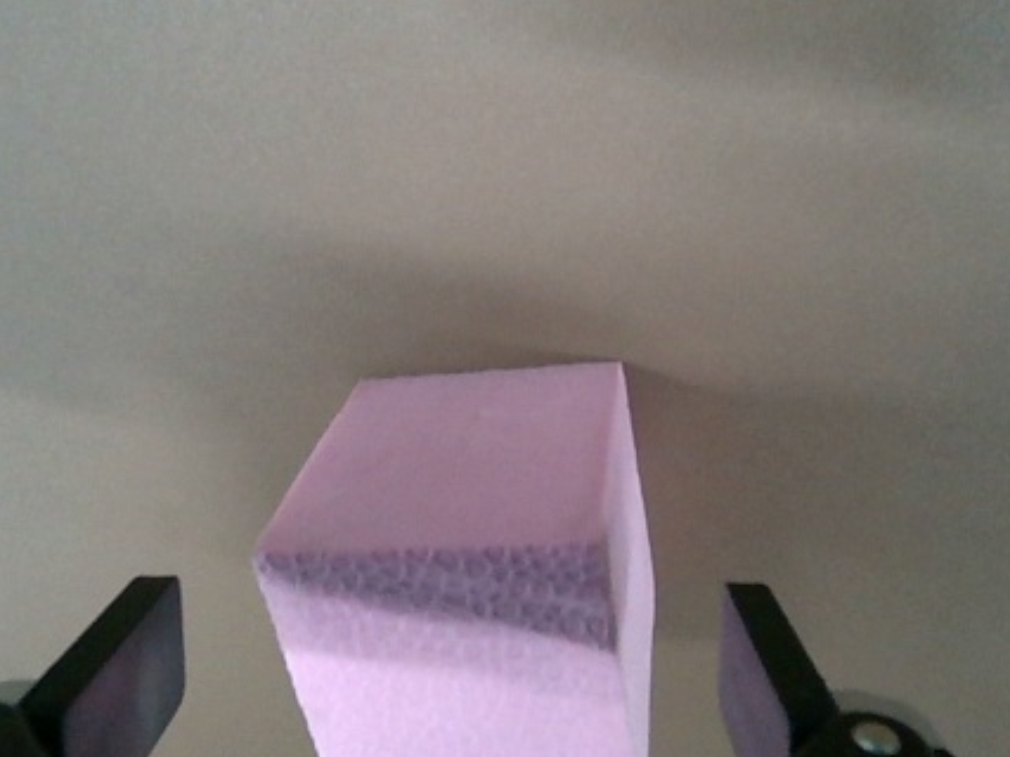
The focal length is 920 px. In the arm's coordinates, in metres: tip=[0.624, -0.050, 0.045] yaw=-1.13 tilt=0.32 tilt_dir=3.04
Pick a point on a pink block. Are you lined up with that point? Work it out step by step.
Pink block: pixel (452, 554)
Spot straight below the gripper: (453, 628)
Error right in the image ≈ 0.004 m
Error up in the image ≈ 0.028 m
Image right, in the arm's axes = (cos(yaw), sin(yaw)) = (cos(-1.13), sin(-1.13)) = (0.427, -0.904)
Image up, in the arm's axes = (-sin(yaw), cos(yaw)) = (0.904, 0.427)
Move = error right · image right + error up · image up = 0.004 · (0.427, -0.904) + 0.028 · (0.904, 0.427) = (0.027, 0.008) m
Goal = tip + move = (0.624, -0.050) + (0.027, 0.008) = (0.651, -0.042) m
Length of the move = √(0.027² + 0.008²) = 0.028 m
Lined up (within 0.02 m)? 0.028 ≥ 0.02, so no
